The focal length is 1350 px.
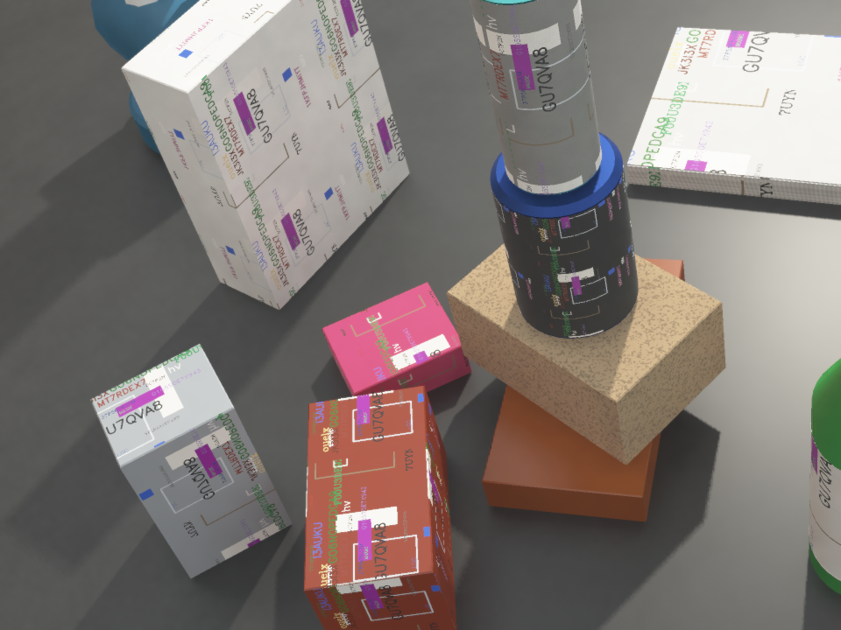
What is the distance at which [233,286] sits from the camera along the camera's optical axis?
102.4 cm

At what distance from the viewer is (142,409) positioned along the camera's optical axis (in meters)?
0.794

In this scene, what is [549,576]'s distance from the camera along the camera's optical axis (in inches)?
31.89

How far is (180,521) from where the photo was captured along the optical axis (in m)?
0.822

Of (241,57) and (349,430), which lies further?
(241,57)

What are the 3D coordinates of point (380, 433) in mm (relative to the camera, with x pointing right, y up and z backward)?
(-24, -71, -813)

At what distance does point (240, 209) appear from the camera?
3.042ft

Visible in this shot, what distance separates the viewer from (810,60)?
103.5 centimetres

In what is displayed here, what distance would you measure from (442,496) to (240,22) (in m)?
0.336

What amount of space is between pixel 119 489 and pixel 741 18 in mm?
625

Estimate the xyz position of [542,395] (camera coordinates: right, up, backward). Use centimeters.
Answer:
(7.6, -5.1, -84.3)

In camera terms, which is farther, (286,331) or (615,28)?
(615,28)

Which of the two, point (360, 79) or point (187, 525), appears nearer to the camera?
point (187, 525)

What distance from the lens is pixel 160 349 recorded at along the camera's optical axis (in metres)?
1.001

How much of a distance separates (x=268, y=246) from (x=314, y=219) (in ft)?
0.160

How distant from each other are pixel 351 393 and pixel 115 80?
0.477 metres

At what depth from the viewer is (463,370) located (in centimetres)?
92.1
